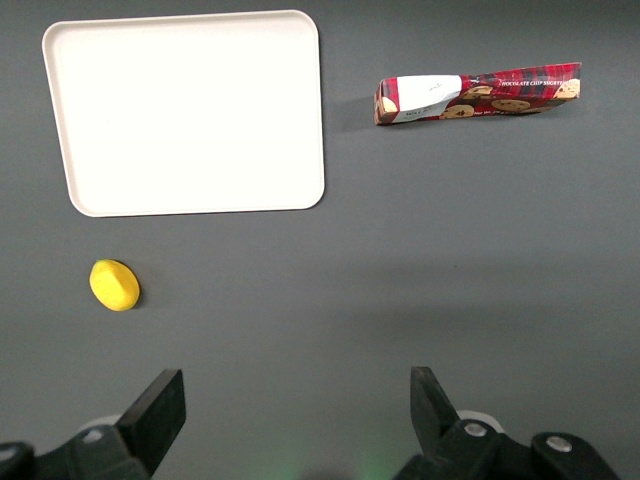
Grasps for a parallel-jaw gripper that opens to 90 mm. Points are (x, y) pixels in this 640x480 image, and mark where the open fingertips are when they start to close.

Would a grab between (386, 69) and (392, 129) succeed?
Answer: No

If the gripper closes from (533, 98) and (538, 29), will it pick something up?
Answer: No

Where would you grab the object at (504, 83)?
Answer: [[455, 120], [476, 60]]

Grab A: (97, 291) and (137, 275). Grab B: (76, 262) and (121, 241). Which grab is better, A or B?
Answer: A

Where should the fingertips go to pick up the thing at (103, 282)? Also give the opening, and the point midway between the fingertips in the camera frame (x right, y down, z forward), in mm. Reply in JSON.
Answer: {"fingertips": [[102, 307], [150, 286]], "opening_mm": 88, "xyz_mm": [-308, 81, 604]}

